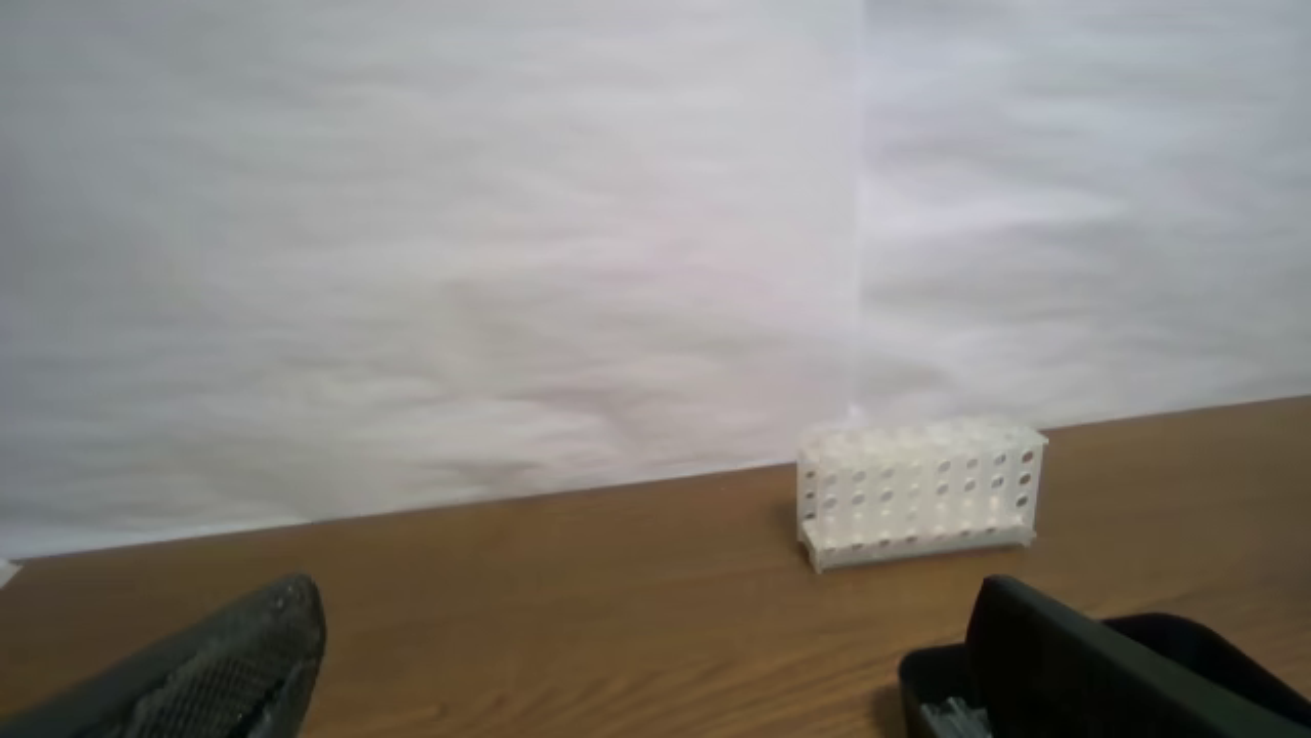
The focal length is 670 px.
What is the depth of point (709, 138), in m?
0.58
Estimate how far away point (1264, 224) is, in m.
0.68
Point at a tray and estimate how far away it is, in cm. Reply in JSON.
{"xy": [1185, 640], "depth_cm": 37.3}
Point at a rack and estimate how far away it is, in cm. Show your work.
Location: (916, 493)
Edge pixels: (798, 501), (1042, 469)
Span in the image = sqrt((1042 - 798)^2 + (501 - 469)^2) = 246 px
Actual span ≈ 19.1 cm
Depth = focal length * actual span / span in the image = 670 * 19.1 / 246 = 52.0 cm
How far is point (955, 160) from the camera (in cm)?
61.2
